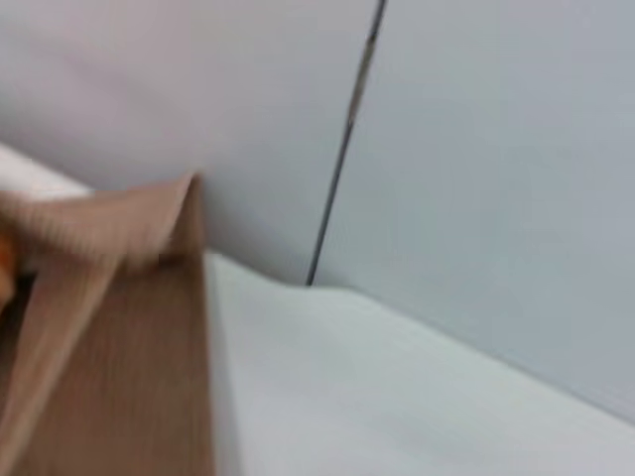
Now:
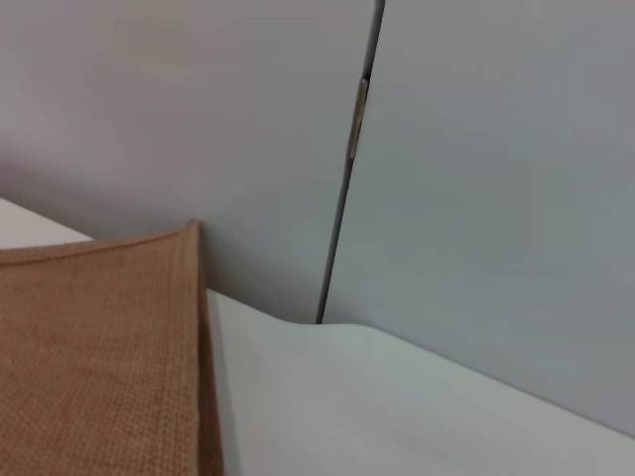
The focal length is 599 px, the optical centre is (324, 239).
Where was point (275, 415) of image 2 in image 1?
[262, 367]
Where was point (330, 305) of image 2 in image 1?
[321, 270]
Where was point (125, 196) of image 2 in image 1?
[126, 152]
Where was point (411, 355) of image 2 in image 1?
[395, 320]
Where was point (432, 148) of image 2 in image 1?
[428, 118]
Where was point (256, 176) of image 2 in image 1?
[256, 137]
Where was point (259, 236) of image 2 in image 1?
[256, 197]
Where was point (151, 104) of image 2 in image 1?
[156, 60]
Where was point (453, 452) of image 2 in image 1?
[430, 411]
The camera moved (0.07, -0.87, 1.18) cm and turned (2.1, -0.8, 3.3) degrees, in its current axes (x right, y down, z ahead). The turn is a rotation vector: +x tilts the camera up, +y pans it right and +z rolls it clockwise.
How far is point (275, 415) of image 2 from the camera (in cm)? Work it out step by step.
Match in image 1: (262, 367)
Lens distortion: small
Without the rotation = (262, 367) rotated by (-2.1, 0.8, -3.3) degrees = (278, 393)
Parallax in y = 393 - 415 = -22 px
Pixels from centre = 393 - 239 = 154 px
Depth = (focal length · move down - pixels from centre · move ahead) / parallax = (599 · (-0.87) - 154 · 1.18) / (-22) = (-521.13 - 181.72) / (-22) = -702.85 / (-22) = 31.9 cm
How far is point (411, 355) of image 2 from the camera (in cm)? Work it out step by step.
Match in image 1: (395, 320)
Lens distortion: small
Without the rotation = (395, 320) rotated by (-2.1, 0.8, -3.3) degrees = (409, 338)
Parallax in y = 338 - 355 = -17 px
Pixels from centre = 338 - 239 = 99 px
Depth = (focal length · move down - pixels from centre · move ahead) / parallax = (599 · (-0.87) - 99 · 1.18) / (-17) = (-521.13 - 116.82) / (-17) = -637.95 / (-17) = 37.5 cm
